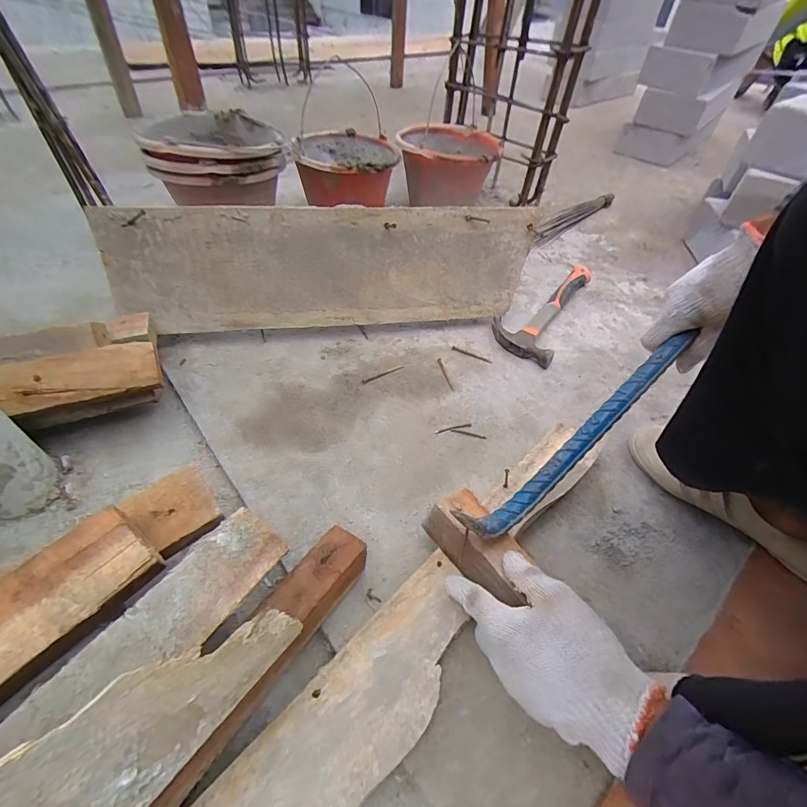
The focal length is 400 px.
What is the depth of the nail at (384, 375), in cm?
63.2
